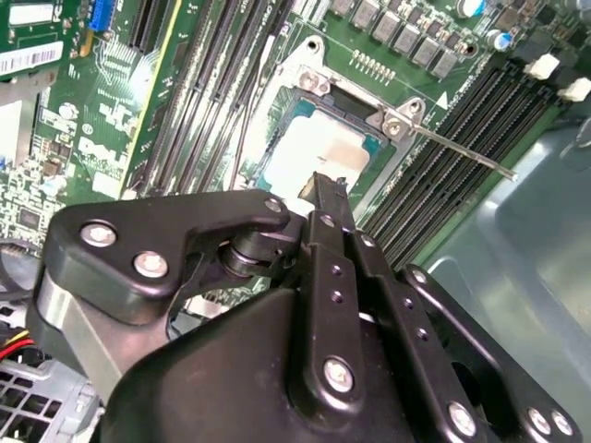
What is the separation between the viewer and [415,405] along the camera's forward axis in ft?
0.227

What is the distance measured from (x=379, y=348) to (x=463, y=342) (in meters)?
0.031

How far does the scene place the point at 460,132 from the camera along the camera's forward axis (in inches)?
6.98

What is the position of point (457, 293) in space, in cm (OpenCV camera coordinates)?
(8.5, 3.9, 18.9)

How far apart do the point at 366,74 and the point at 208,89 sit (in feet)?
0.241

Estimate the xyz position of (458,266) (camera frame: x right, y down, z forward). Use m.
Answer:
(0.089, 0.026, 0.198)

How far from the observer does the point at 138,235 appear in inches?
2.94

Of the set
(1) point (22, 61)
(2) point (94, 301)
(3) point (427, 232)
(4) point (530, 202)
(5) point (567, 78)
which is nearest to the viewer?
(2) point (94, 301)

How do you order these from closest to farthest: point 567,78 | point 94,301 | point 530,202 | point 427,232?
point 94,301 < point 567,78 < point 530,202 < point 427,232

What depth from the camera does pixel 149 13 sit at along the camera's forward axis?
14.9cm

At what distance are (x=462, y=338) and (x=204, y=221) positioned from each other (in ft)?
0.251

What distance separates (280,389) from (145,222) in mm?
44

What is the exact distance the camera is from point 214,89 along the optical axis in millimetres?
171

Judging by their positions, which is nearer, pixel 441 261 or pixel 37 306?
pixel 37 306

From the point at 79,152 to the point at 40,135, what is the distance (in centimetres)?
2.0

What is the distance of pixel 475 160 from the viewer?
0.599 ft

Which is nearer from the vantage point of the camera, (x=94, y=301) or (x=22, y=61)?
(x=94, y=301)

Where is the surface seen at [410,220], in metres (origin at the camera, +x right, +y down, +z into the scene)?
(0.065, 0.000, 0.205)

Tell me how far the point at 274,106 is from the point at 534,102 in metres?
0.121

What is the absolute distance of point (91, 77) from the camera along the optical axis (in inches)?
6.74

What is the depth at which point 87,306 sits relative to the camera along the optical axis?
67mm

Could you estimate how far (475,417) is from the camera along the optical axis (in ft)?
0.221
